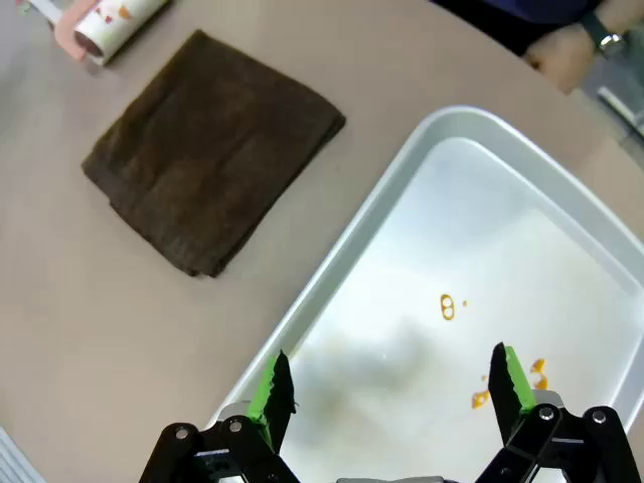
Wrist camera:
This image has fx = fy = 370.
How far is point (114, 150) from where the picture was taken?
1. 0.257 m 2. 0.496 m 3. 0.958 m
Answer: 1
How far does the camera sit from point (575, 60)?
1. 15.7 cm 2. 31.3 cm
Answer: 2
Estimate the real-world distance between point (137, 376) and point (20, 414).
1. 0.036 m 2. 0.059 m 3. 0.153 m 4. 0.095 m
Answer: 3
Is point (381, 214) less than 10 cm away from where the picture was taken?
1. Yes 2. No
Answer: 2
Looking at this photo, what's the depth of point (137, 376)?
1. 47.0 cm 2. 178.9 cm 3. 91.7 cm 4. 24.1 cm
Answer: 4
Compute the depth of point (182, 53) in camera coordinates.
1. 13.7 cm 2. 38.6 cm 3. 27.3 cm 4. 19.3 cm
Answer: 3
